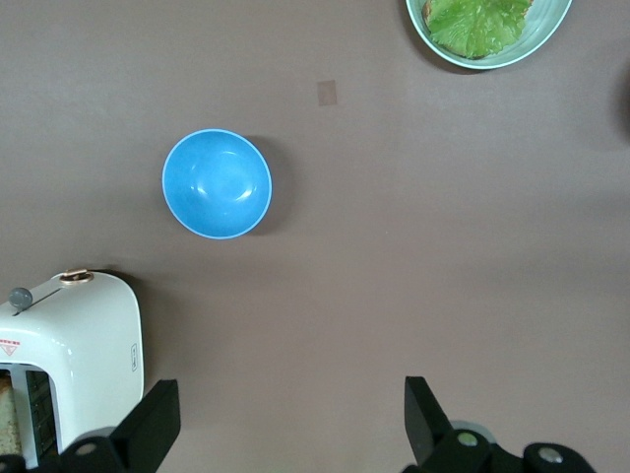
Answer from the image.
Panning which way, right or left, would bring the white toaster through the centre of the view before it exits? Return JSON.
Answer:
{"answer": "left"}
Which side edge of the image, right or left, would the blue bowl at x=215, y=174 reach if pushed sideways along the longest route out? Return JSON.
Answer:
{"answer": "right"}
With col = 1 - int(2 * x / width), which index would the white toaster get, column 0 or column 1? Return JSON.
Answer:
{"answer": "column 1"}
